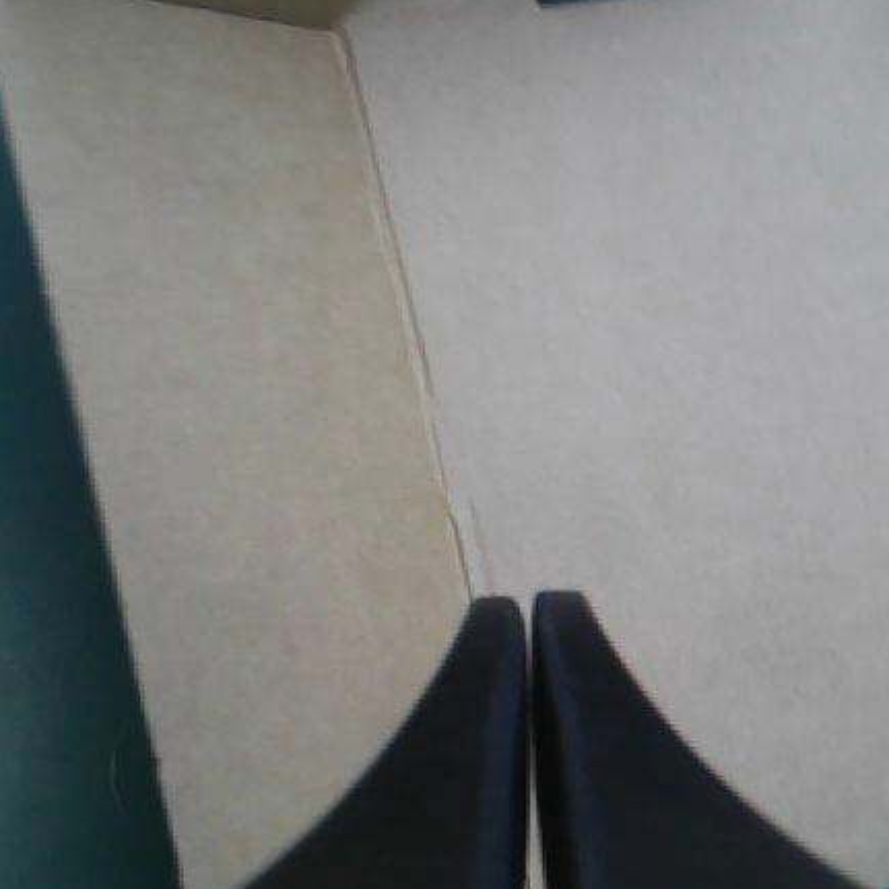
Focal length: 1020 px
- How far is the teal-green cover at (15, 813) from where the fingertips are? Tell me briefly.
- The gap is 205 millimetres.
